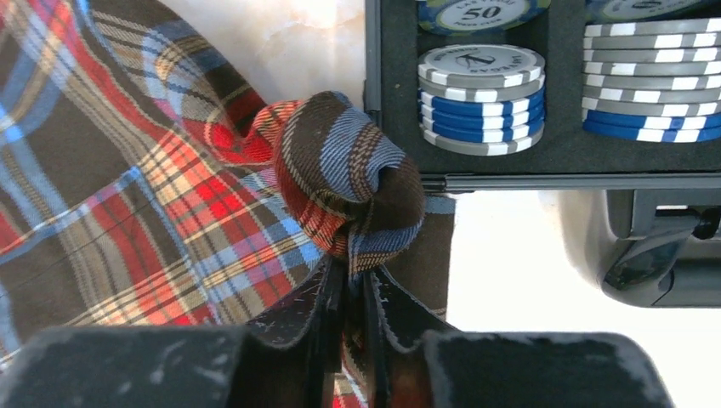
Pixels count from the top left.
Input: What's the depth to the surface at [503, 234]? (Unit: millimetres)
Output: 172
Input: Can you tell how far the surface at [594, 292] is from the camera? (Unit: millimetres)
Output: 172
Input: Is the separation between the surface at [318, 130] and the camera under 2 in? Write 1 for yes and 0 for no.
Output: 0
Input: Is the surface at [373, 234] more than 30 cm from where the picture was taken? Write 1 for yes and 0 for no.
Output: 0
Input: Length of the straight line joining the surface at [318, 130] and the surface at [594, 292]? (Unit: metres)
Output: 0.152
